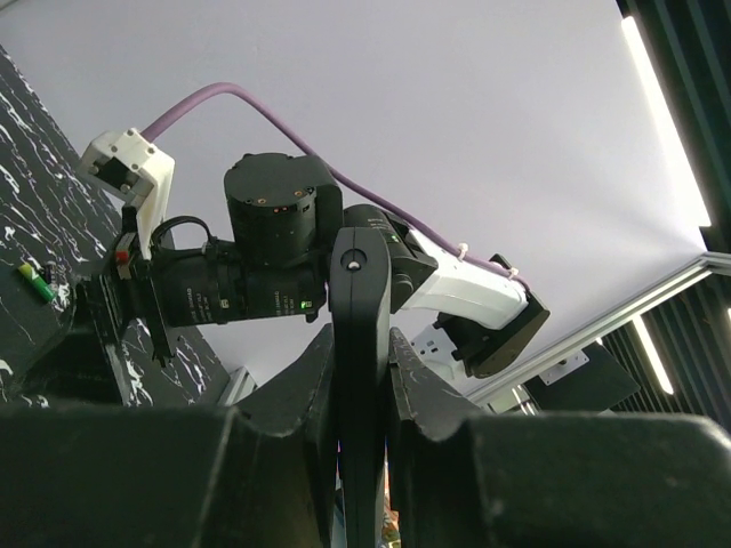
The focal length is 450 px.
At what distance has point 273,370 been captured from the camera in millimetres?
878

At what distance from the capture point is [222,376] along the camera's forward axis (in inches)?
30.80

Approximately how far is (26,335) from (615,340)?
459.8 cm

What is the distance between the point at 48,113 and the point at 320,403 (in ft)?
2.666

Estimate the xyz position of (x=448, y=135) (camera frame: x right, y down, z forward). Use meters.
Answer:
(0.149, -0.262, 0.814)

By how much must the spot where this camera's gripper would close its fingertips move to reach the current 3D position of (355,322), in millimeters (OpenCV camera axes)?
(-1, -10, -54)

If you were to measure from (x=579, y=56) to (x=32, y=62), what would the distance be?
947 millimetres

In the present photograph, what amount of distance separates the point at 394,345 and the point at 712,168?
2.665 metres

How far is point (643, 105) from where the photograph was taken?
32.82 inches

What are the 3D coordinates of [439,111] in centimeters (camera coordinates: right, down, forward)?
(13.0, -30.3, 80.5)

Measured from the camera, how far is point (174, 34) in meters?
0.745

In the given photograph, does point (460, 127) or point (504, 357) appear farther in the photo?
point (460, 127)

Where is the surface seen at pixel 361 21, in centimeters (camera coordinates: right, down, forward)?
(-1.0, -44.6, 76.5)

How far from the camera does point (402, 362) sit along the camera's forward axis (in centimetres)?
11.2

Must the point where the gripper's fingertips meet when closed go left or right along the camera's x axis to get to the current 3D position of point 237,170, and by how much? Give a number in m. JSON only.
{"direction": "left", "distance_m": 0.078}

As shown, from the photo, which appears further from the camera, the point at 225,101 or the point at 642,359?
the point at 642,359

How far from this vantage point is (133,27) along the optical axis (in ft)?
2.418

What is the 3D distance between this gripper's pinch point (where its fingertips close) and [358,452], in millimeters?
45

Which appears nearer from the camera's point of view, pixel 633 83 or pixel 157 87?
pixel 157 87

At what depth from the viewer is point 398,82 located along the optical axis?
2.590 ft

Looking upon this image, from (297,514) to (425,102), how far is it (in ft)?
2.701

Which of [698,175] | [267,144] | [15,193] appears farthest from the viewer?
[698,175]

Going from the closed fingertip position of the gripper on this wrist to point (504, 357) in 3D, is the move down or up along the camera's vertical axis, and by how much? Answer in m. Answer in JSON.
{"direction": "down", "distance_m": 0.075}

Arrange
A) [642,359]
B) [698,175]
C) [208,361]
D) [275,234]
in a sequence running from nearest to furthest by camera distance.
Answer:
[275,234], [208,361], [698,175], [642,359]

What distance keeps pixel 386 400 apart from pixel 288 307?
0.221m

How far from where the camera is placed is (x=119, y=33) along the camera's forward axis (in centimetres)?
73.7

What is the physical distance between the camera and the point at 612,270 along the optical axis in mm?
895
